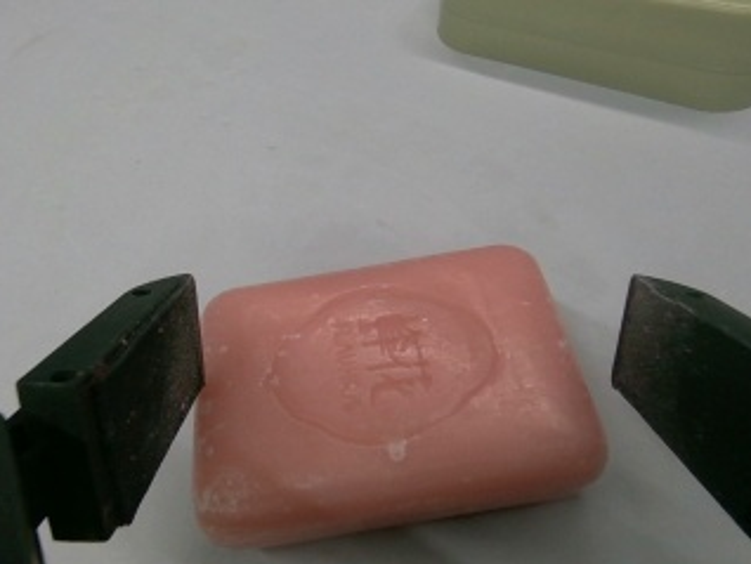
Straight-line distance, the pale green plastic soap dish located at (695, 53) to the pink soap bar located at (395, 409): 15cm.
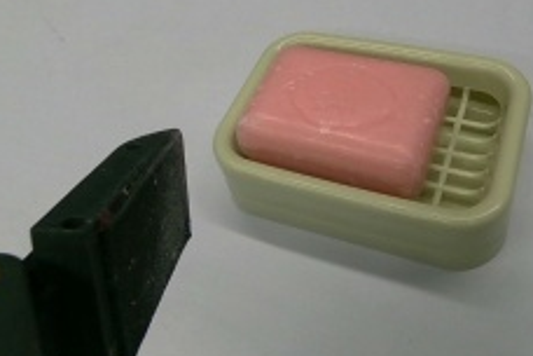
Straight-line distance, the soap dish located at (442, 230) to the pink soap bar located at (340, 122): 5cm.
